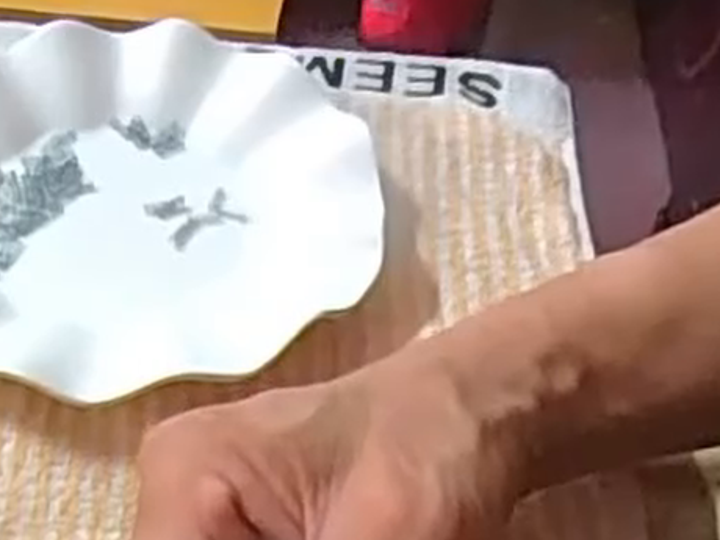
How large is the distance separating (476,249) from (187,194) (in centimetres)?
10.4

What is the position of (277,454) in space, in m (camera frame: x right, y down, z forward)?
(-0.018, 0.041, 0.275)

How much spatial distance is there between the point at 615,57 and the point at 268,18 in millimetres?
991

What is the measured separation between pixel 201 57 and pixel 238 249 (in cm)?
9.4

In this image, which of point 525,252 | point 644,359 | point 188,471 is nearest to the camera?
point 188,471

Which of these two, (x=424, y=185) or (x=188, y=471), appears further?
(x=424, y=185)

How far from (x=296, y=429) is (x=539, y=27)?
1.259 metres

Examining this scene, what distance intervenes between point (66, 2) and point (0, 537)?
0.995 ft

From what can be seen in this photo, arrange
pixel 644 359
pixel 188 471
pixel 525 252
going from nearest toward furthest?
1. pixel 188 471
2. pixel 644 359
3. pixel 525 252

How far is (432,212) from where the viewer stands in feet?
1.503

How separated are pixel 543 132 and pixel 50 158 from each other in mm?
191

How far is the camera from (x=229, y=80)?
473 millimetres

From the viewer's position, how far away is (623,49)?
4.909 feet

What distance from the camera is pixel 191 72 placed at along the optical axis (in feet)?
1.564

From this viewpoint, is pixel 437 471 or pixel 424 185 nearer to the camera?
pixel 437 471

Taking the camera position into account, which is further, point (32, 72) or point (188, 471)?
point (32, 72)

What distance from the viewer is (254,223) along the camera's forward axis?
1.438ft

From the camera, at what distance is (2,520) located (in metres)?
0.344

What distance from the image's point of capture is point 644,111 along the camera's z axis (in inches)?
54.86

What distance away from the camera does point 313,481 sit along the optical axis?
0.275m

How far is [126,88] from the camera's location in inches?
18.61

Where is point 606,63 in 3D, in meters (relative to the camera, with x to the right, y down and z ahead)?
(0.280, -0.243, 1.501)

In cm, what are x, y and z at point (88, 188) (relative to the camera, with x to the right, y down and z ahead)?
(-9.9, -3.0, 44.1)
